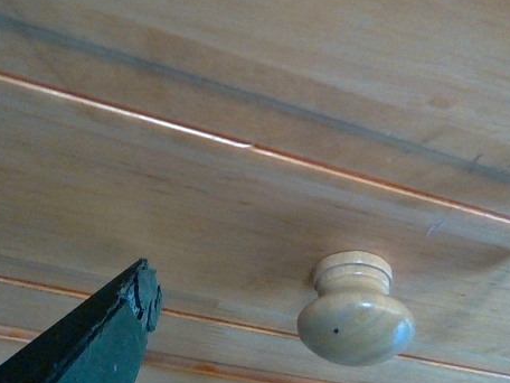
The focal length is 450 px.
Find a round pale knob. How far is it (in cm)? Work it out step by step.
Location: (353, 326)
Opposite edges: (326, 259), (372, 363)
Apparent size = sqrt((372 - 326)**2 + (363 - 259)**2) = 114 px
Physical size ~ 2.4 cm
Depth = focal length * physical size / apparent size = 450 * 2.4 / 114 = 9.5 cm
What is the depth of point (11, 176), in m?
0.088
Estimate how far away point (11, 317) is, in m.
0.135
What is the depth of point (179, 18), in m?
0.063
